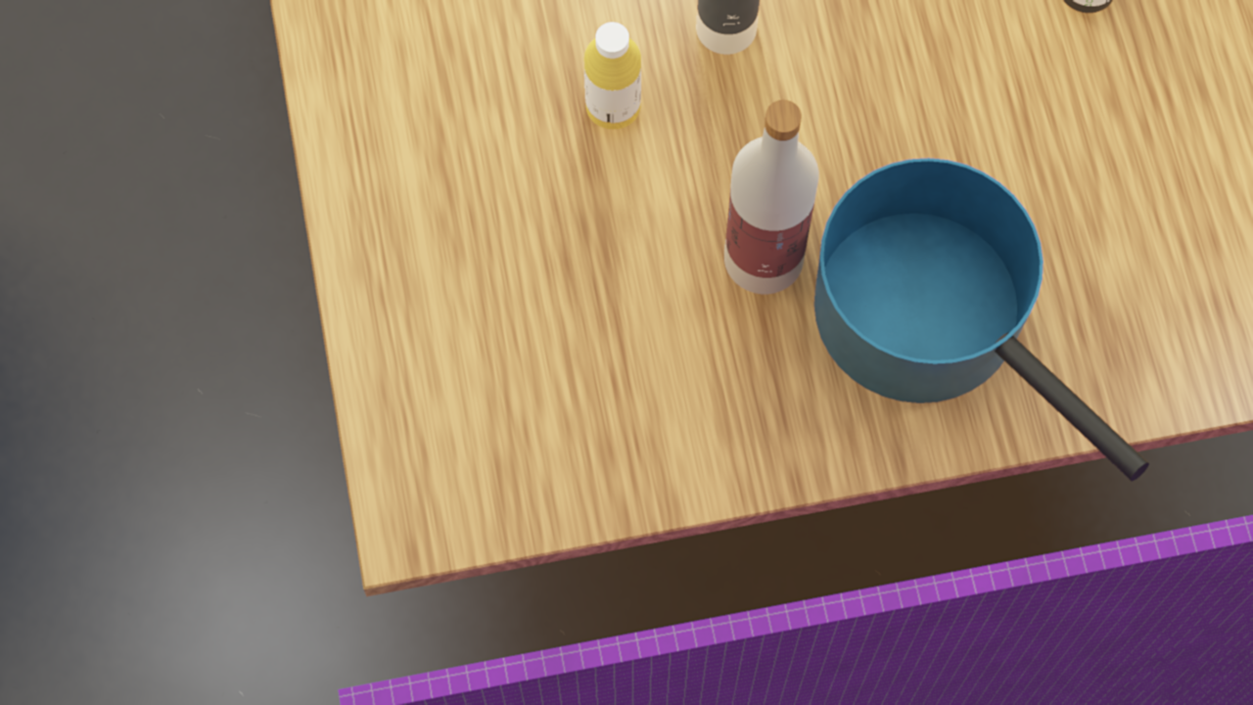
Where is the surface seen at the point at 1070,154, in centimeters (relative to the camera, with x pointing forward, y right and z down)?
(223.3, 42.9, -19.2)

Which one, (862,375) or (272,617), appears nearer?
(862,375)

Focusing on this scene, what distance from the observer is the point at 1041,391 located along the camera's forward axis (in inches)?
79.63

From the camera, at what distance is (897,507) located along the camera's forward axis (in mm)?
2761

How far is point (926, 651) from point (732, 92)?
61.8cm

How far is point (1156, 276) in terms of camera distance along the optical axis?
7.179ft

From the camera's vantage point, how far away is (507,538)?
209.9cm

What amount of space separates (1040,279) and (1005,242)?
0.104 metres

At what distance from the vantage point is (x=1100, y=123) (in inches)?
88.36

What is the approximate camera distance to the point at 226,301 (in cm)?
285.6

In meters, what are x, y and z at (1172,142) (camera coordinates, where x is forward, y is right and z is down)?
(2.237, 0.529, -0.203)

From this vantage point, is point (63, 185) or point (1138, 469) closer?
point (1138, 469)

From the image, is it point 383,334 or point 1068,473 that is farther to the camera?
point 1068,473

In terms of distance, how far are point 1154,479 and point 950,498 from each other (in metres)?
0.248

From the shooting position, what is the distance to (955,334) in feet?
7.099

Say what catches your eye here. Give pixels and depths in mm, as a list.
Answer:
- bottle [770, 205]: 2001 mm

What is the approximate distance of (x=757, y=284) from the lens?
216.2 centimetres

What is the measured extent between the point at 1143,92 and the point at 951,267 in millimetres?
272
